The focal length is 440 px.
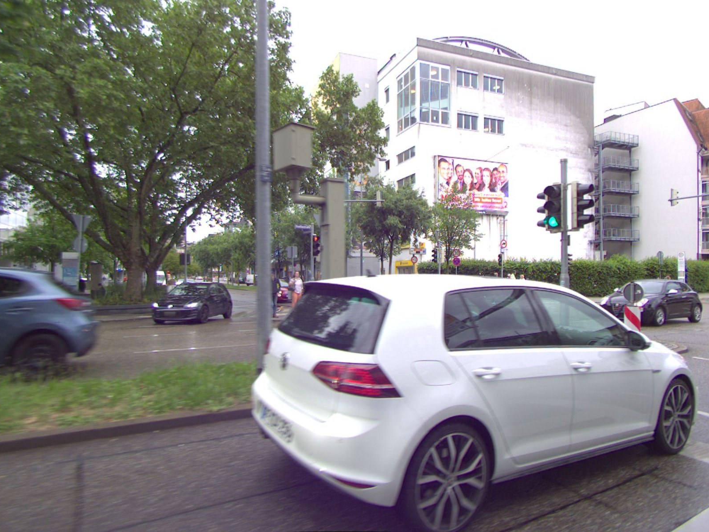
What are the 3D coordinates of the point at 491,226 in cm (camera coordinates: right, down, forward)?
(1551, -428, 4987)

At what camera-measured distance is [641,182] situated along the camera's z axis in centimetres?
5613

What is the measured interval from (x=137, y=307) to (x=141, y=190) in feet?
20.3

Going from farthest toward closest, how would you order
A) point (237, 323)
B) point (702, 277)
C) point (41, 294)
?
point (702, 277) > point (237, 323) > point (41, 294)

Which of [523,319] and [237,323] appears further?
[237,323]

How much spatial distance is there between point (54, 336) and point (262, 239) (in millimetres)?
3179

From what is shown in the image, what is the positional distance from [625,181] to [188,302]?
60785mm

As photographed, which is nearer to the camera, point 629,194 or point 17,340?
point 17,340

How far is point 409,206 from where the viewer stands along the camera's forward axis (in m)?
28.0

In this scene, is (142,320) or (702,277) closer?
(142,320)

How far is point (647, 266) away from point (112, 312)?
138ft

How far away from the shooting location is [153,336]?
10.6 metres

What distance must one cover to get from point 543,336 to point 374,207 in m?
27.3

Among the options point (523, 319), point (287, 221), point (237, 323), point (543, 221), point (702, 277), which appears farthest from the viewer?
point (702, 277)

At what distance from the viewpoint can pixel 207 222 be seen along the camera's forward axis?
3598 centimetres

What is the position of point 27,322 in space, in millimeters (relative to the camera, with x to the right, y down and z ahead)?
(-4255, 702, 5569)

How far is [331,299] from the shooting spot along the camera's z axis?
2755 millimetres

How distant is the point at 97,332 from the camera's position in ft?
20.2

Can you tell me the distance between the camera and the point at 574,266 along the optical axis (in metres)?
32.7

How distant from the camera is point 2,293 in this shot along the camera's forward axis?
18.7 ft

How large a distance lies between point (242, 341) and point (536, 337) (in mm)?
7802

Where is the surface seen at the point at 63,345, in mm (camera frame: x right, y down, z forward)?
(-4031, 1047, 5932)

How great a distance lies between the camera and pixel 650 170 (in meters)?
54.9
